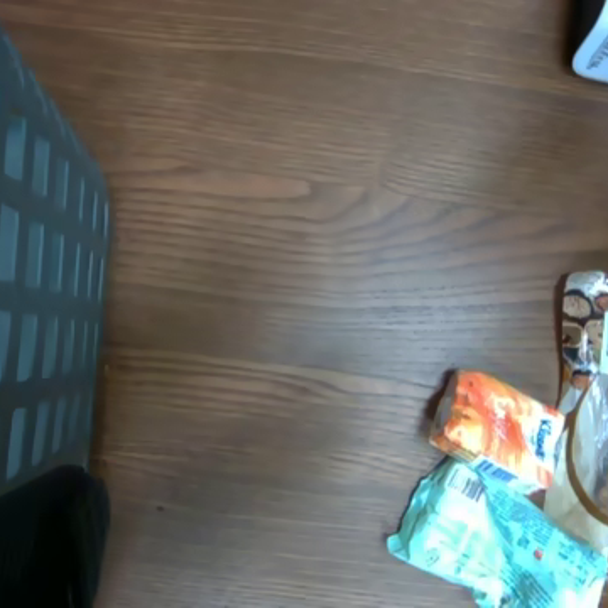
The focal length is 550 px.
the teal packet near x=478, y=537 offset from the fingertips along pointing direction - 168 mm
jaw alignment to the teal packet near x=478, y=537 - Right: 72 mm; down: 204 mm
